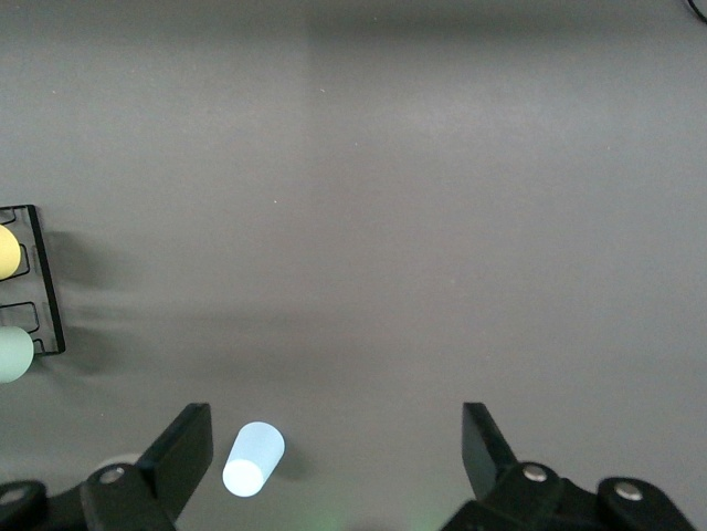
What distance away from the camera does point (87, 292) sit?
634 millimetres

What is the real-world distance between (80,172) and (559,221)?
667mm

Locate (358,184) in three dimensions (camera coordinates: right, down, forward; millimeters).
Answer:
(2, -112, 576)

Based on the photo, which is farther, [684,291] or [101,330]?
[101,330]

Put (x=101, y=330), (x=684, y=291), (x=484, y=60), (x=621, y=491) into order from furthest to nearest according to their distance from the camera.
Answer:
(x=101, y=330)
(x=684, y=291)
(x=484, y=60)
(x=621, y=491)

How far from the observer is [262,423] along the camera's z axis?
655 mm

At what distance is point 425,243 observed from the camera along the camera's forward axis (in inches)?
23.02

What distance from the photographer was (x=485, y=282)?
23.19 inches

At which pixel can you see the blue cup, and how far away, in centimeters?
[254, 460], 57.8 centimeters

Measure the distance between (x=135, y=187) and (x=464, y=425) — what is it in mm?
595

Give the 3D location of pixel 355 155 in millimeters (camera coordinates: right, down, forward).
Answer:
(-2, -148, 568)

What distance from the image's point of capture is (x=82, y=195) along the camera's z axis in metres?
0.606

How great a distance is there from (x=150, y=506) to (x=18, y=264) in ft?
2.098

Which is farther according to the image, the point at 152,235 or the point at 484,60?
the point at 152,235

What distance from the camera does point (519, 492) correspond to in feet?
0.320

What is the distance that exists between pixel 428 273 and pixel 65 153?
1.759 feet

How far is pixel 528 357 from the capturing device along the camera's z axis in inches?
23.84

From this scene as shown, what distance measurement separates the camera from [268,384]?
64.2 cm
